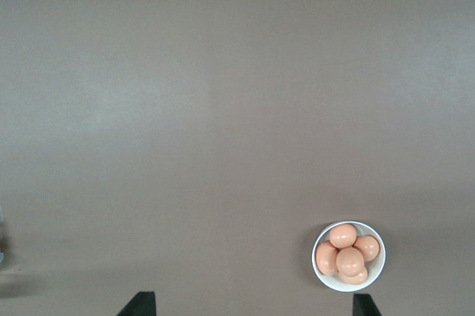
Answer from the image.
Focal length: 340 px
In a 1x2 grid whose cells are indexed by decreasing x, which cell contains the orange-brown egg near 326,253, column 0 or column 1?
column 0
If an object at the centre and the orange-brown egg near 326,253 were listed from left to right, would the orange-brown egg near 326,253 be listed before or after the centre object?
after
